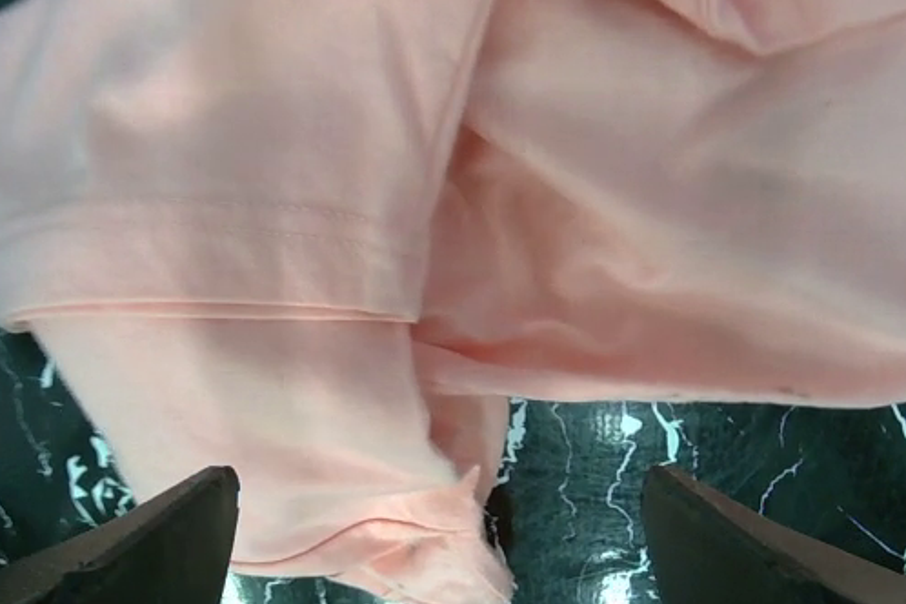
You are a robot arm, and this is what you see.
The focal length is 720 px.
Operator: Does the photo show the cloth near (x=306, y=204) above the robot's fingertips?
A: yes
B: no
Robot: A
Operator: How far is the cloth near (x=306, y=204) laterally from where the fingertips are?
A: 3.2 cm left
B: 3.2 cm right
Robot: A
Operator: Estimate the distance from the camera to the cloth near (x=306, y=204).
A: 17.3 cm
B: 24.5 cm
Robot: A
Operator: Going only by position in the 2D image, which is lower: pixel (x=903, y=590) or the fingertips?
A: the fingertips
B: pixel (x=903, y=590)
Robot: B
